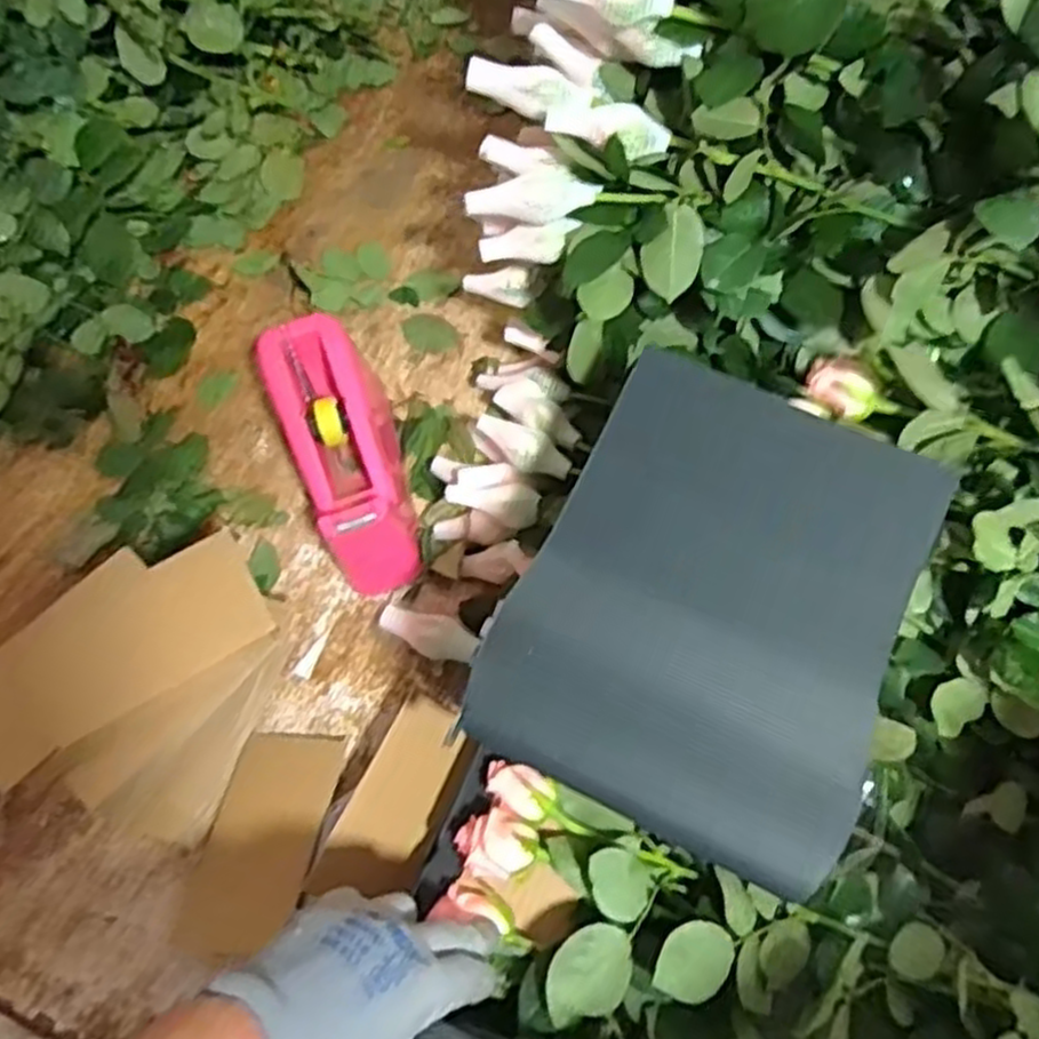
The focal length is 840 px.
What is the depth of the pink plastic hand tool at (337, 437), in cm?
65.7
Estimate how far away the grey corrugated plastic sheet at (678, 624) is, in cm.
48.6
